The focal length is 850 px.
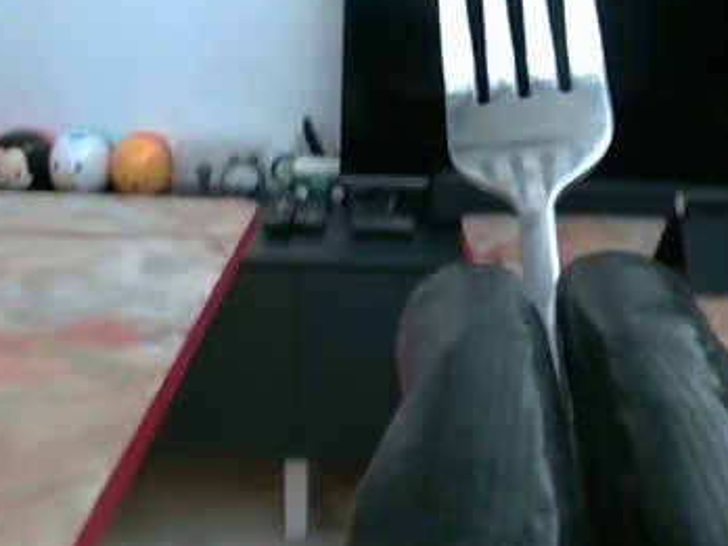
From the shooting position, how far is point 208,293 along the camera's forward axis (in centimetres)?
62.6

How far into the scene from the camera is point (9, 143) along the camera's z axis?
1.472 meters

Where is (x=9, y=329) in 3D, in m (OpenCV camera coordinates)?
(-0.229, 0.037, 0.558)

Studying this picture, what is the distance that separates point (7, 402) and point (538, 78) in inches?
16.45

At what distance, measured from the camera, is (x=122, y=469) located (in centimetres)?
41.3

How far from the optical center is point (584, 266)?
3.55 inches

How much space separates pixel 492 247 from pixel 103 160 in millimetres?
935

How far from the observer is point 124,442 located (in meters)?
0.424

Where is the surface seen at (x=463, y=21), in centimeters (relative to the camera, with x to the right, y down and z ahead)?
(1.6, -3.9, 13.2)

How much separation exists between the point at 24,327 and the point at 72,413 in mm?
131

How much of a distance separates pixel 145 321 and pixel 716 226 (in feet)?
1.404

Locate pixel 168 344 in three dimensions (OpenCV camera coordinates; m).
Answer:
(-0.123, 0.045, 0.538)

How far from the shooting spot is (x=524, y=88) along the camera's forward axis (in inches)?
5.20

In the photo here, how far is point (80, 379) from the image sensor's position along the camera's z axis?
1.603ft

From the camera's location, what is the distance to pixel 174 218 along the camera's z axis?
2.746ft

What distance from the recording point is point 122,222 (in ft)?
2.694
